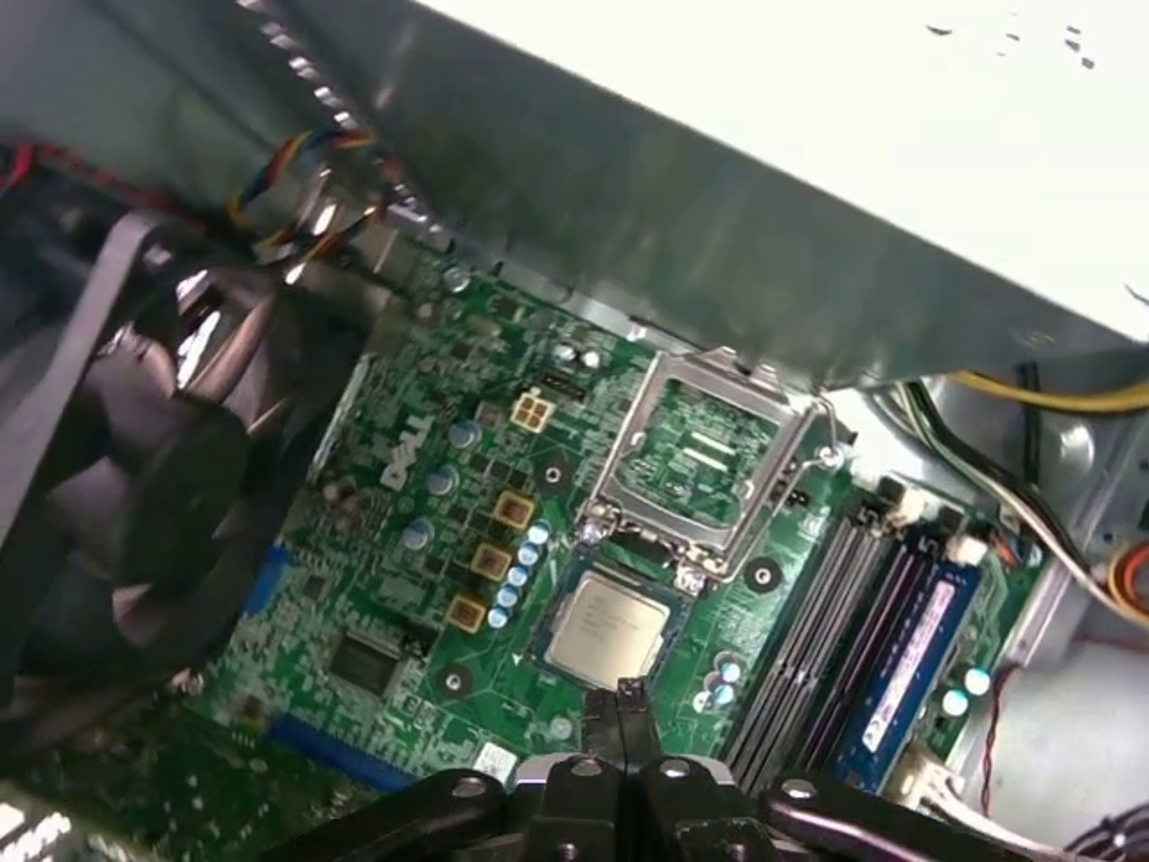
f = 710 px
**Question:** How far back from the lens is the black fan?
A. 0.284 meters
B. 0.183 meters
C. 0.118 meters
**Answer:** C. 0.118 meters

**Question:** Quick one: is the pale square under 0.07 meters wide?
A. No
B. Yes
**Answer:** B. Yes

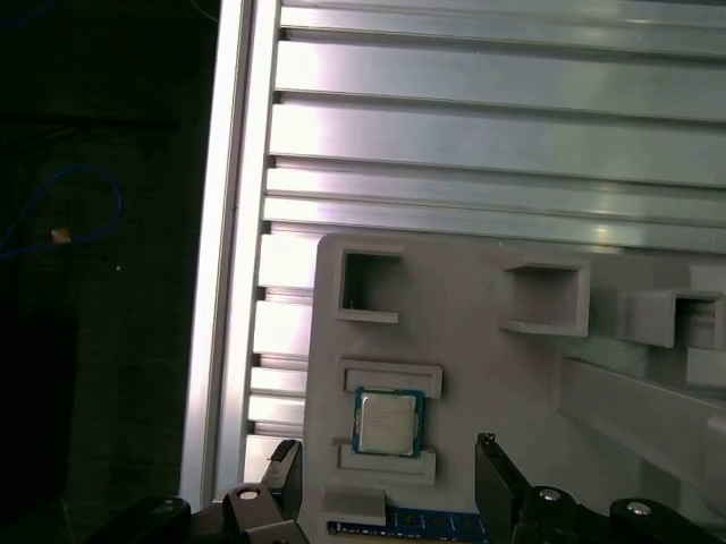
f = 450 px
**Question:** How far back from the lens is the cpu?
A. 0.243 meters
B. 0.637 meters
C. 0.394 meters
**Answer:** A. 0.243 meters

**Question:** Quick one: is the cpu under 0.02 meters wide?
A. Yes
B. No
**Answer:** B. No

